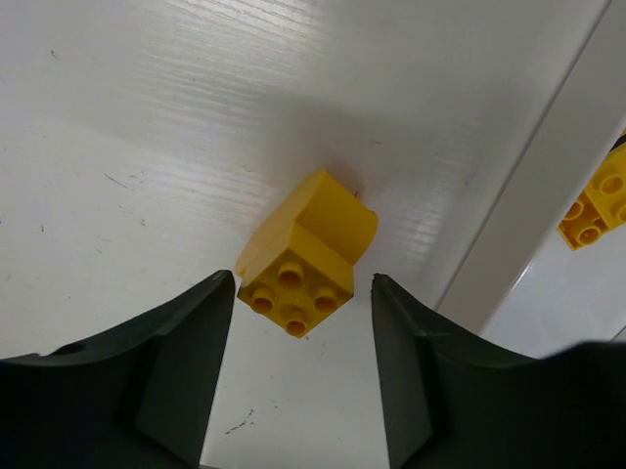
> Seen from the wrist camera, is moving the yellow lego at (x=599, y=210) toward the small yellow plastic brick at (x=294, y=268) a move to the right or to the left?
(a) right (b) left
(b) left
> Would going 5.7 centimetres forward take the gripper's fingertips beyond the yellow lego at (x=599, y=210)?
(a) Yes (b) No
(a) Yes
